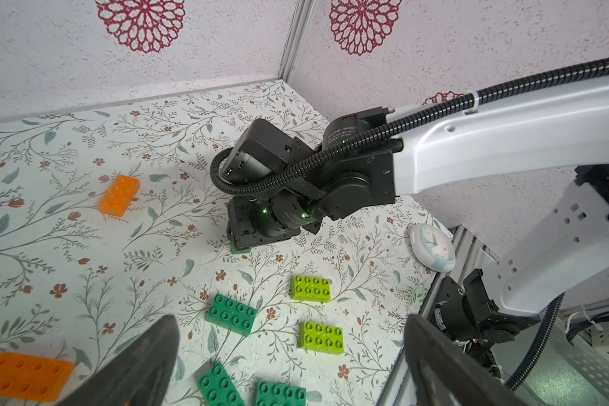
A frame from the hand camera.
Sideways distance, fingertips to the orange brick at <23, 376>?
Left 271 mm.

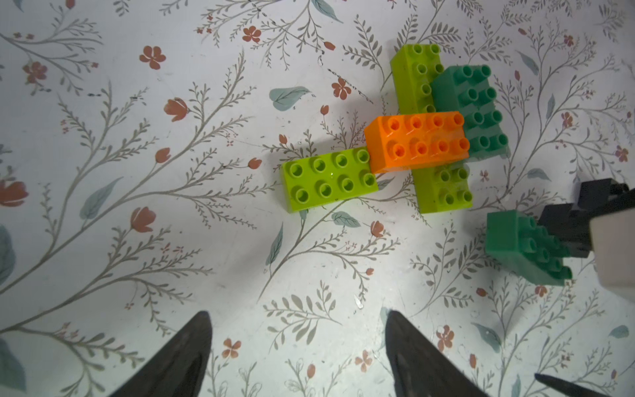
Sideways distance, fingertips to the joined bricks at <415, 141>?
Right 78 mm.

